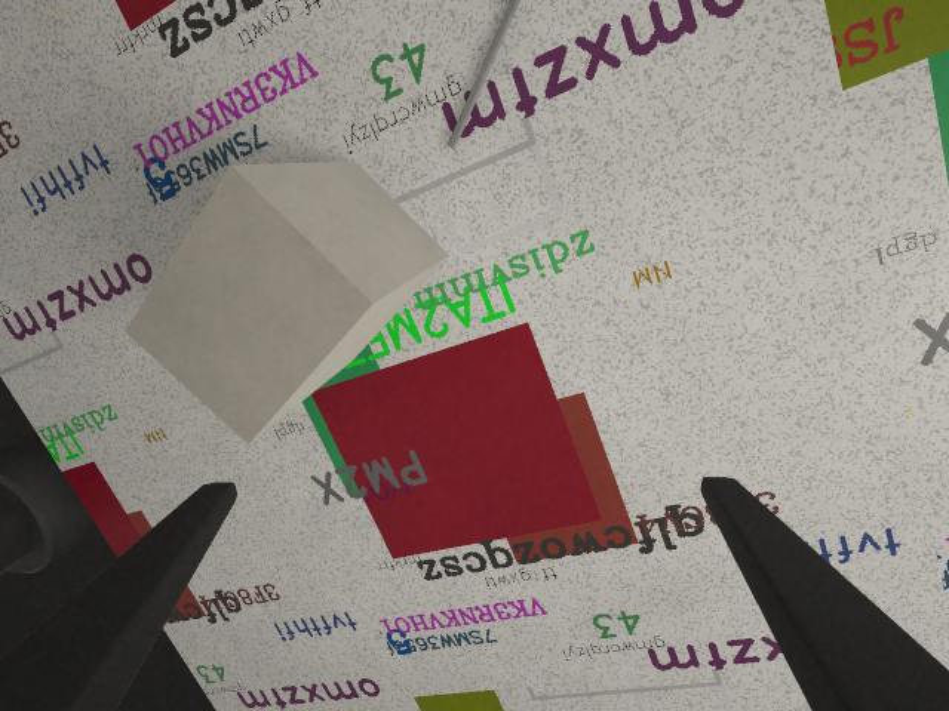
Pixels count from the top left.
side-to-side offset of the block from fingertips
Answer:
6.5 cm left.
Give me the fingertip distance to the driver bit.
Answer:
Around 18.8 cm.
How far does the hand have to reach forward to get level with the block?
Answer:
Around 8.5 cm.
